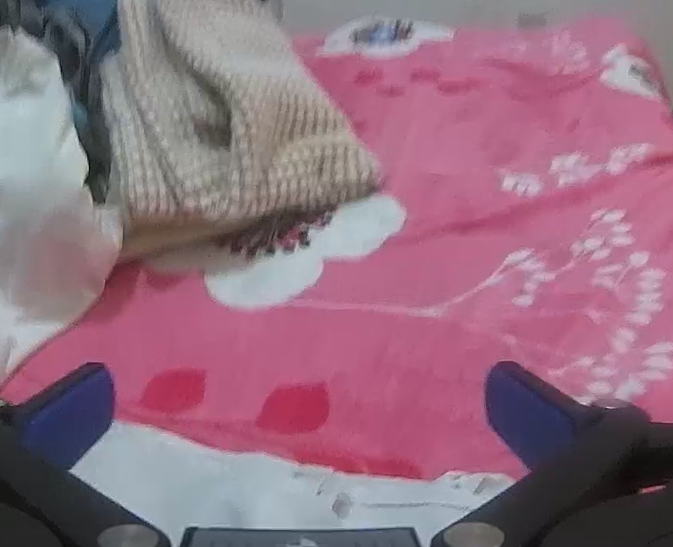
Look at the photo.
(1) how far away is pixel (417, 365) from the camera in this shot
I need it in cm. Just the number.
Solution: 39.1
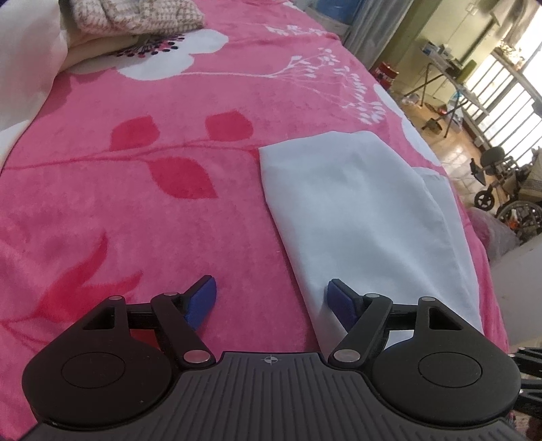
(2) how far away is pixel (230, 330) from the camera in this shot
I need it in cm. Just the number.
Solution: 13.4
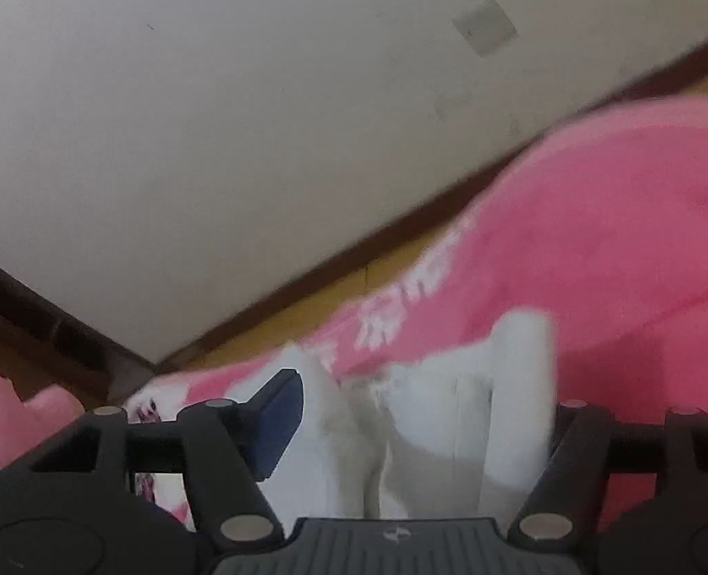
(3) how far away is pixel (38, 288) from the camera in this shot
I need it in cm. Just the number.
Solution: 159.1
